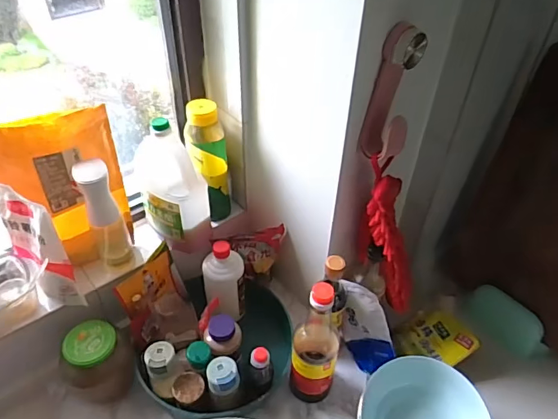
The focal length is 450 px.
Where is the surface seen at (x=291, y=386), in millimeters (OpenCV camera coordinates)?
(24, 324, 819)

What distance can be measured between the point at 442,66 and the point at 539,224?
369 mm

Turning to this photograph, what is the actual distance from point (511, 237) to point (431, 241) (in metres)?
0.16

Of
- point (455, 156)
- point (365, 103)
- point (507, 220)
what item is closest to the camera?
point (365, 103)

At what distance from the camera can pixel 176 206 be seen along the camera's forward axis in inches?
30.23

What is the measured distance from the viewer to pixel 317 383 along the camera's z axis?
78.3 centimetres

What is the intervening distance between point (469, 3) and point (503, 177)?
369mm

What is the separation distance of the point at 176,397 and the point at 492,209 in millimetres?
695

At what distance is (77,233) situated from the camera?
783 millimetres

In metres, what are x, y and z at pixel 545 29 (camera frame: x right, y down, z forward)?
(0.428, -0.290, 0.732)

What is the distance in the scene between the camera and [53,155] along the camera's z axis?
2.248ft

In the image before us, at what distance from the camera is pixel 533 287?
2.968 feet

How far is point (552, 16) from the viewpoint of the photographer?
2.354ft

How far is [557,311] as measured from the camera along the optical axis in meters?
0.88

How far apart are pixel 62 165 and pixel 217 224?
306 mm

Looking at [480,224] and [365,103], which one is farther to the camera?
[480,224]

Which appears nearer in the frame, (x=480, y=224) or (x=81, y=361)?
(x=81, y=361)

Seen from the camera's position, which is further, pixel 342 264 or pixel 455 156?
pixel 455 156

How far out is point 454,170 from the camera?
85.1 centimetres

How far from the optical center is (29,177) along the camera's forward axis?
686mm

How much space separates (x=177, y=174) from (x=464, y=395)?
59.1 cm

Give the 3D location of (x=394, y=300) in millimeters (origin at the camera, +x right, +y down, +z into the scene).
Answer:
(209, 164, 810)

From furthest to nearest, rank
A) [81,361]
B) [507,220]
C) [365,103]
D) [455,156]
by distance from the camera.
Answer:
[507,220] → [455,156] → [81,361] → [365,103]
